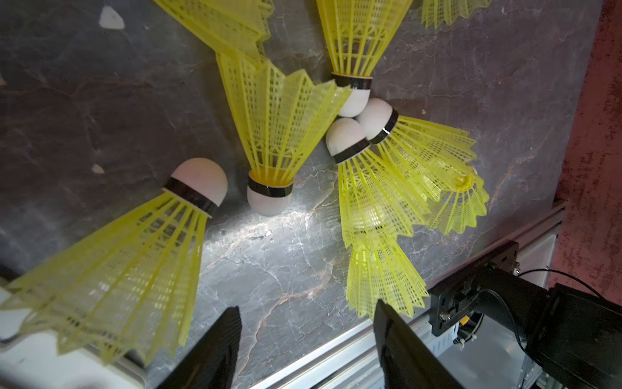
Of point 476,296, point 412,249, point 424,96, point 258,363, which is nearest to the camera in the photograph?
point 258,363

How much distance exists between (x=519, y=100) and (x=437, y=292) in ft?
0.82

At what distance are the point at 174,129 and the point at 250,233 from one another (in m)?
0.07

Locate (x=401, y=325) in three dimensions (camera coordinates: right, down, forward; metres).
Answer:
(0.033, 0.044, 0.078)

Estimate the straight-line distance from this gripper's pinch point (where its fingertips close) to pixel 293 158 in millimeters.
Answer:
69

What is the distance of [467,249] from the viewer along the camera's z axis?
0.30 metres

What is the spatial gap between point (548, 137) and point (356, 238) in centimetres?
40.0

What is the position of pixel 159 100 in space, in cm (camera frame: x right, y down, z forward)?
(-7.5, -4.4, 11.1)

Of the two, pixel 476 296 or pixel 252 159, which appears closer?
pixel 252 159

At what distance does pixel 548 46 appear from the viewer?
27.9cm

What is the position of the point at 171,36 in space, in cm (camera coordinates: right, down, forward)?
(-6.7, -7.2, 10.7)

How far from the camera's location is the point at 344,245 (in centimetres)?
19.0

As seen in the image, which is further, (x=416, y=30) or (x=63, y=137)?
(x=416, y=30)

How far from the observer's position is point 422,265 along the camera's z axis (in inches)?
10.01

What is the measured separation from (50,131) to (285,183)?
0.11 m

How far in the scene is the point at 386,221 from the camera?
15.5 cm

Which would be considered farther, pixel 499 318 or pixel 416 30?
pixel 499 318

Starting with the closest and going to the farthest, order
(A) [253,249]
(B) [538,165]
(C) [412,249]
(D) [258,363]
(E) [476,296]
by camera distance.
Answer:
(A) [253,249]
(D) [258,363]
(C) [412,249]
(E) [476,296]
(B) [538,165]

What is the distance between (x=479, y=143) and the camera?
25.4 centimetres

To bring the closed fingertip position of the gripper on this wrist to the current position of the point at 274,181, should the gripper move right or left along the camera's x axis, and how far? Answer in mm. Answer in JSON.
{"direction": "left", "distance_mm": 18}

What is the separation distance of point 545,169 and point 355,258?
41.5 cm

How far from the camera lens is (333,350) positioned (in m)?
0.21

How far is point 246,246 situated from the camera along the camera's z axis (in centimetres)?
14.9

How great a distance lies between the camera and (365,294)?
0.16 meters

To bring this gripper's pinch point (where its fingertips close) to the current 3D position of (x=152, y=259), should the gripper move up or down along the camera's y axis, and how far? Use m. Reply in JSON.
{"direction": "up", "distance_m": 0.024}

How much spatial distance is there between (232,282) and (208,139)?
90 millimetres

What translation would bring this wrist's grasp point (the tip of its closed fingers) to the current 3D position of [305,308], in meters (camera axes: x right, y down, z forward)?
(-0.002, 0.041, 0.090)
